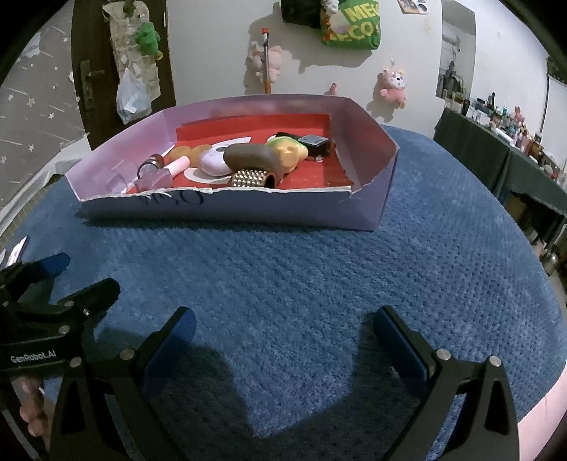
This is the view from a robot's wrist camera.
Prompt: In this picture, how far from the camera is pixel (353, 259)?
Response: About 0.140 meters

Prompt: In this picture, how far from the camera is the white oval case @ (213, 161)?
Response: About 0.202 meters

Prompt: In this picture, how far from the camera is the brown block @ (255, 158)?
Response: About 0.164 meters

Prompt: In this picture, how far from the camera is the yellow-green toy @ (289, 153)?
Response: About 0.187 meters

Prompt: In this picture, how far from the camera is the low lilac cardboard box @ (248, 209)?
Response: About 0.148 meters

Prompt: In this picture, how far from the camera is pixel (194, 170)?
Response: About 0.237 meters

